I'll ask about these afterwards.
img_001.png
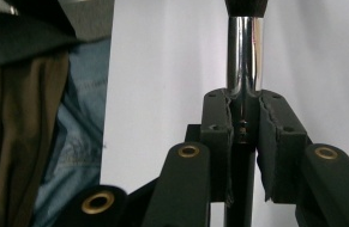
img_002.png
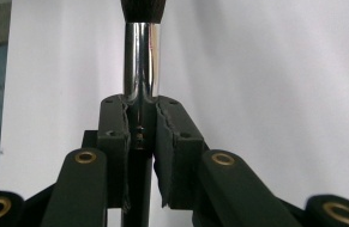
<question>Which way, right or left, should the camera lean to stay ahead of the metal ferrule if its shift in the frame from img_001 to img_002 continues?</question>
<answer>left</answer>
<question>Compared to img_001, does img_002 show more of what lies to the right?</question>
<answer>yes</answer>
